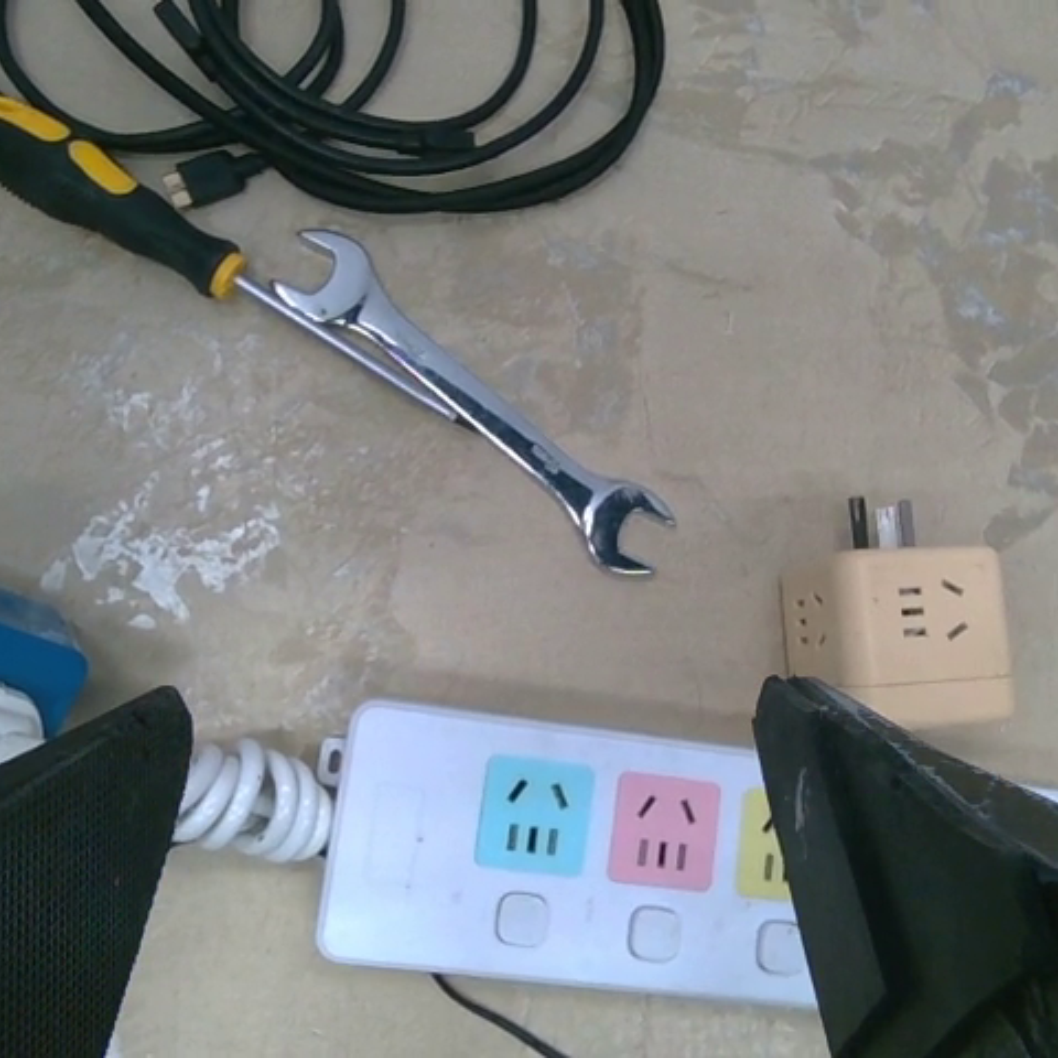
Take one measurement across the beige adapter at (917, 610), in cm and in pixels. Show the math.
True size ≈ 7.1 cm
Opposite edges: (783, 622), (1005, 603)
Apparent size = √((1005 - 783)² + (622 - 603)²) = 223 px
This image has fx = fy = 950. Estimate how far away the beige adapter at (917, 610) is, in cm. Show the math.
Distance = focal length × true size / apparent size = 950 × 7.1 / 223 = 30.2 cm
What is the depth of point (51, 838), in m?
0.099
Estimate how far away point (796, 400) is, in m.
0.360
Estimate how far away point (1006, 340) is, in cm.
37.6
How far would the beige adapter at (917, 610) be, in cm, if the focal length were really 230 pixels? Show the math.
Distance = focal length × true size / apparent size = 230 × 7.1 / 223 = 7.3 cm
